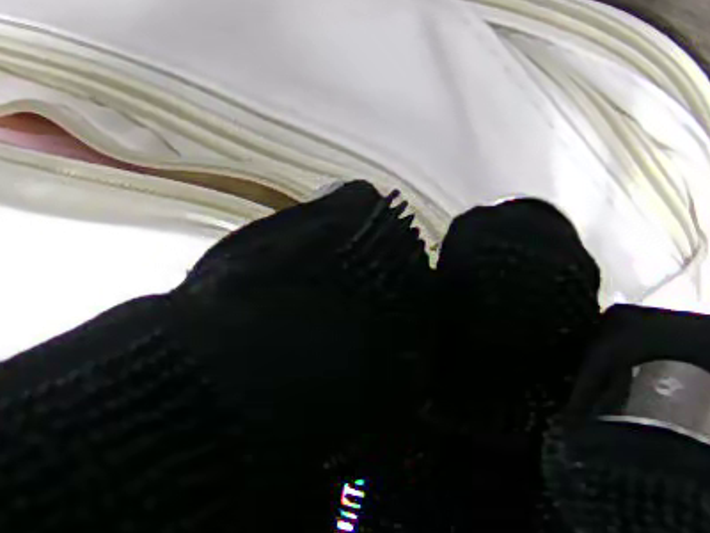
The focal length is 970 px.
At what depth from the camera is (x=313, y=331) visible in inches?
3.41

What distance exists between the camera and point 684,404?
3.73 inches

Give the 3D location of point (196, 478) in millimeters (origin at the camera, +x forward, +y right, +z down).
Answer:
(74, -12, 16)

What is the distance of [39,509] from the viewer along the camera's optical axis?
6.6 cm

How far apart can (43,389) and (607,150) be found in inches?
5.93

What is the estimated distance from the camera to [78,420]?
0.07 meters

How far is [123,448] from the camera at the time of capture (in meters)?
0.07

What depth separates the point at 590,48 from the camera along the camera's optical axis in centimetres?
19.5

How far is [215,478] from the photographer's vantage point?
2.96 inches

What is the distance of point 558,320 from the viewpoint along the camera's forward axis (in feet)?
0.35

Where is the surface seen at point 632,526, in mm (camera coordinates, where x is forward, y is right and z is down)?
(90, 26, 24)

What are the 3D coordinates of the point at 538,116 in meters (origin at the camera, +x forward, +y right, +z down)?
(0.197, 0.037, -0.030)

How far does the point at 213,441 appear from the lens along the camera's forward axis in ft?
0.25
